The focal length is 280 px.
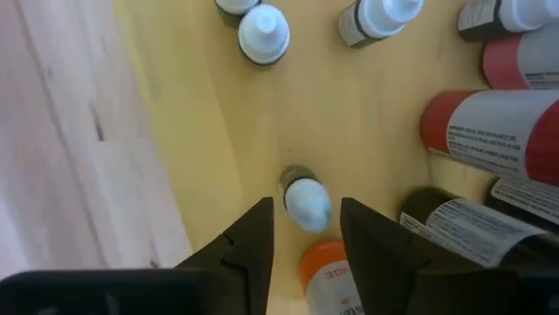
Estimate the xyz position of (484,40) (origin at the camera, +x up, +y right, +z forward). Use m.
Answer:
(0.058, 0.100, 0.138)

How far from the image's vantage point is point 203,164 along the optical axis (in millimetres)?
138

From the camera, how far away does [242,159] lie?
5.48 inches

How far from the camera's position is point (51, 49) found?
119 millimetres

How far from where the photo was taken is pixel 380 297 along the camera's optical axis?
74mm

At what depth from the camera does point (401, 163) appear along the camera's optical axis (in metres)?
0.149

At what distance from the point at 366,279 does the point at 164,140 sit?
0.104 metres

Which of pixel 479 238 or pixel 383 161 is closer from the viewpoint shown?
pixel 479 238

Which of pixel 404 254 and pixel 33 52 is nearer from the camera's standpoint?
pixel 404 254

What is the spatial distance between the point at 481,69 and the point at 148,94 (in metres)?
0.163

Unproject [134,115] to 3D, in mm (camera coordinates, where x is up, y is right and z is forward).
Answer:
(20, -67, 129)

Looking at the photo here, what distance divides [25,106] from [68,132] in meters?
0.019

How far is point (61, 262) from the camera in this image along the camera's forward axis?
140mm

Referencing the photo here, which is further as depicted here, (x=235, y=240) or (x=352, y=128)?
(x=352, y=128)

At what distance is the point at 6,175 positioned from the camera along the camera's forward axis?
0.128 metres

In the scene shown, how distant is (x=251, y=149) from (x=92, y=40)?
8.2 centimetres

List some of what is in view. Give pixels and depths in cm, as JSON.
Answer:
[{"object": "pale-capped dark bottle", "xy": [304, 199], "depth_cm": 10.4}, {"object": "orange bottle", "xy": [332, 276], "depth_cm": 12.5}]

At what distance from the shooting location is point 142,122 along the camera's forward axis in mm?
130
